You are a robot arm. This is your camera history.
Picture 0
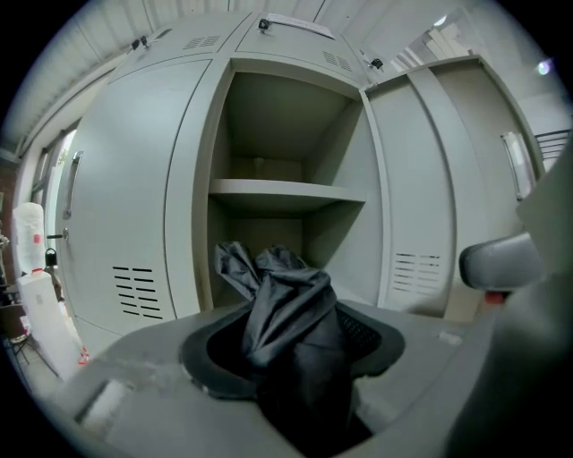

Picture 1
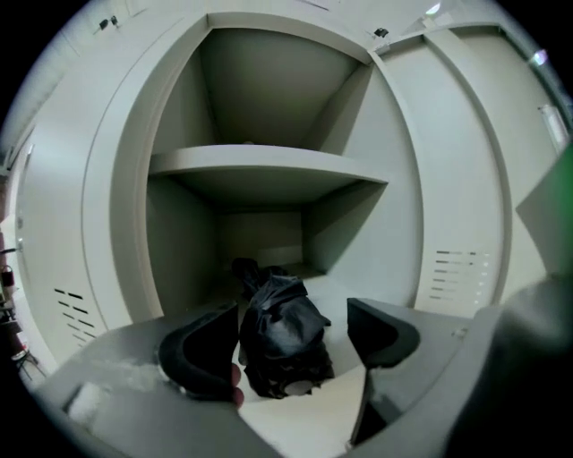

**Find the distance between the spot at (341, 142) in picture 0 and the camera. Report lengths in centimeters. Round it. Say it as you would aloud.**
Twenty-eight centimetres

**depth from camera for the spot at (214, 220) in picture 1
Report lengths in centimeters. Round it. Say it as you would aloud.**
Thirty-six centimetres

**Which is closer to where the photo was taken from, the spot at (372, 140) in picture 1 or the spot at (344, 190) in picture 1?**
The spot at (372, 140) in picture 1

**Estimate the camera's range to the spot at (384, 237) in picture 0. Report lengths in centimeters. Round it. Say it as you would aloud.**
Seventeen centimetres

